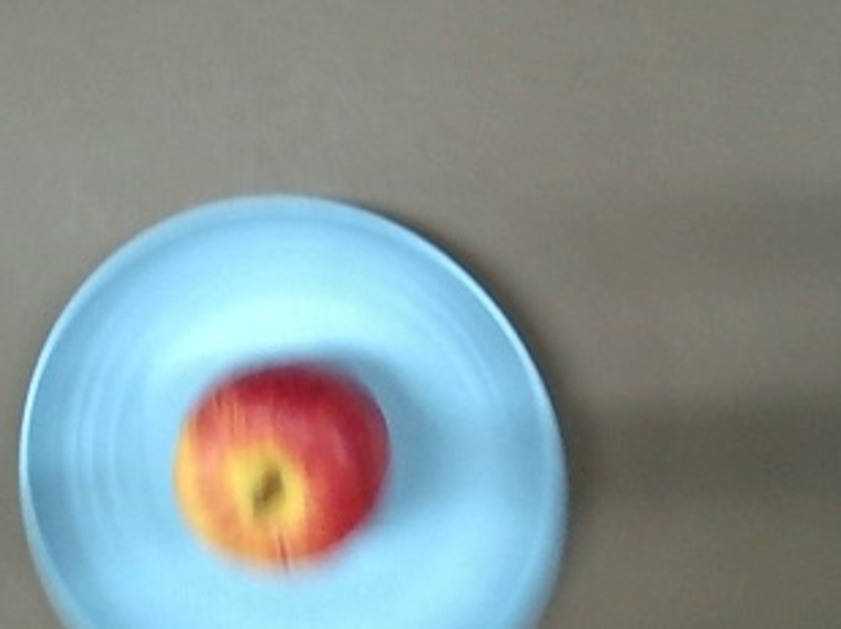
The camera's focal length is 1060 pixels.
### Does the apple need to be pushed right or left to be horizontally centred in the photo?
Right.

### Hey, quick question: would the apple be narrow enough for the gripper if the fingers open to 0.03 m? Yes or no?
No.

